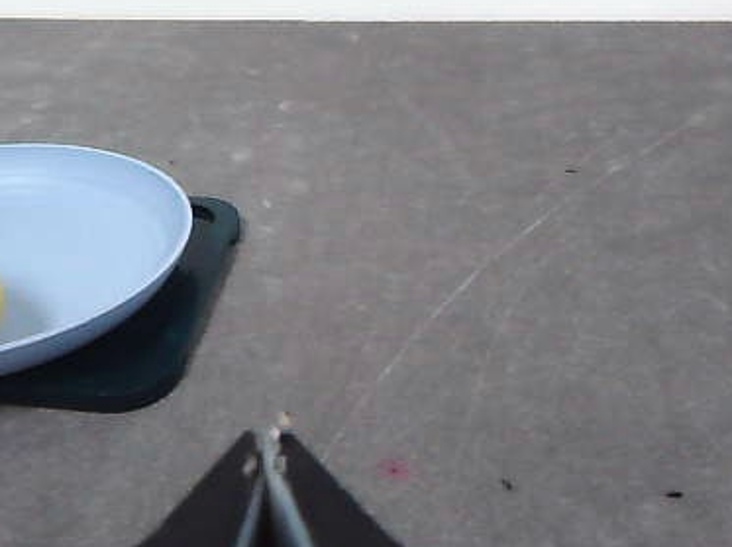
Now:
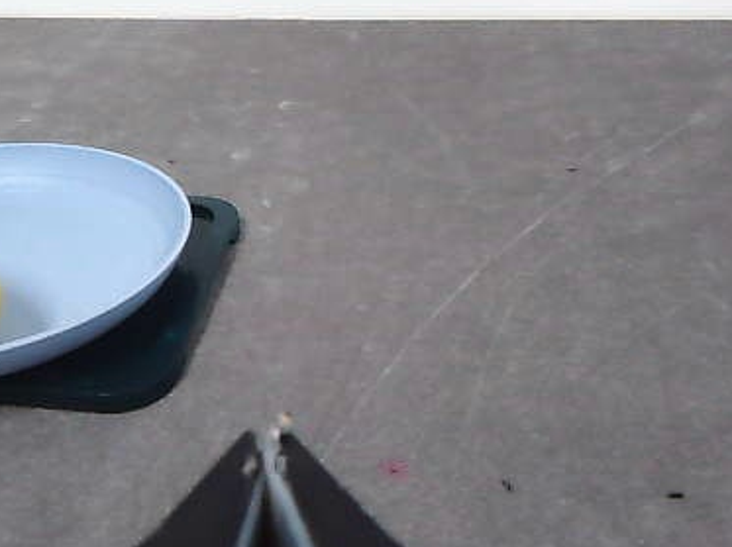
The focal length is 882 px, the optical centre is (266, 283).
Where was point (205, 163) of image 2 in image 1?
[205, 164]
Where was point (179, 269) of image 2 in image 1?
[180, 269]
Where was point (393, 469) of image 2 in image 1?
[393, 468]
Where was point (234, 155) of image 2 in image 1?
[235, 156]
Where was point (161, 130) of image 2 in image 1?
[162, 131]
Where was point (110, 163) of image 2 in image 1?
[111, 164]
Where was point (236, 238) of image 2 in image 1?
[237, 238]
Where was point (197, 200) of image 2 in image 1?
[198, 201]
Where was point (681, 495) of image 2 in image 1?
[681, 494]
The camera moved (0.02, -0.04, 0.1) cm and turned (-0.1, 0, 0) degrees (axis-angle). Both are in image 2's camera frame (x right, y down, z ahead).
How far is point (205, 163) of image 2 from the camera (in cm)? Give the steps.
Same point in image 1: (205, 164)
Lens distortion: small
Corrected for the turn = (205, 164) rotated by (0.1, 0, 0) degrees = (205, 162)
Shift in y = 162 - 163 = -1 px, too small to triangulate
Depth ≈ 51.8 cm
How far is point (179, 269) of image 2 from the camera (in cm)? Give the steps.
Same point in image 1: (180, 269)
Lens distortion: small
Corrected for the turn = (180, 269) rotated by (0.1, 0, 0) degrees = (180, 267)
Shift in y = 267 - 269 = -2 px, too small to triangulate
Depth ≈ 41.0 cm
